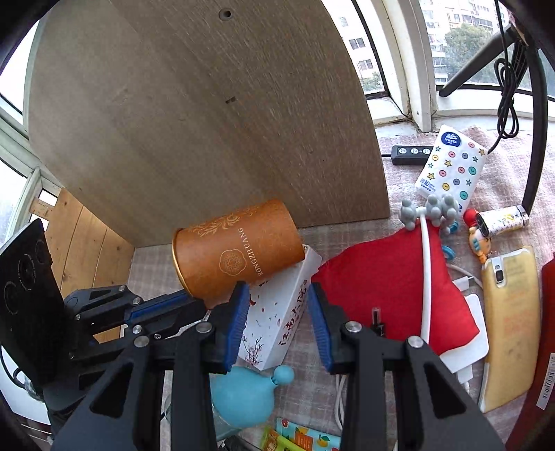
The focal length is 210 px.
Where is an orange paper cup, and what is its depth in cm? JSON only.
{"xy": [247, 245], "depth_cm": 13.5}
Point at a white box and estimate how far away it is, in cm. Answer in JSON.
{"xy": [276, 309], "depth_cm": 17.2}
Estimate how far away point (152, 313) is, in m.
0.112
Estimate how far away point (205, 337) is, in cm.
7.0
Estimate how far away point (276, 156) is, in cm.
15.7
